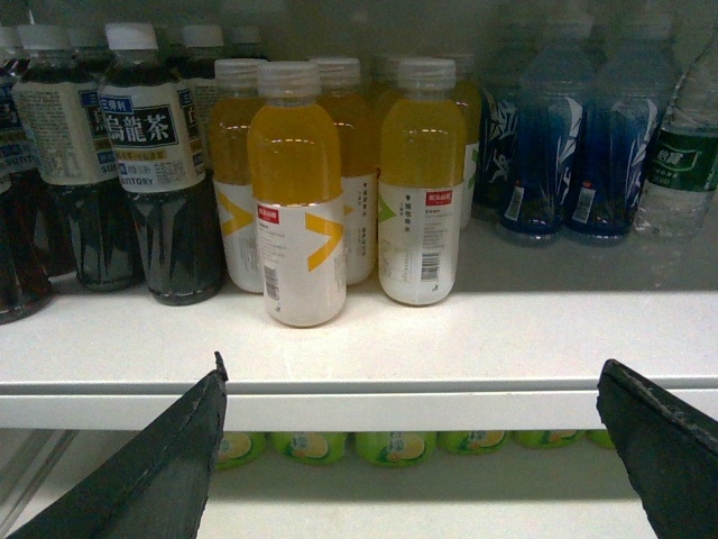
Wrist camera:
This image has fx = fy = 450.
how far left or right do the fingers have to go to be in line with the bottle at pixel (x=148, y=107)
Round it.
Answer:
Just about 16 cm to the left.
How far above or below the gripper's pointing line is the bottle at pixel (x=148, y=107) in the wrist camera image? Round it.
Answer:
2 cm up relative to the gripper axis.
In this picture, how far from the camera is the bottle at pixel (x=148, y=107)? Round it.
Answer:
The bottle at pixel (x=148, y=107) sits about 30 cm away.
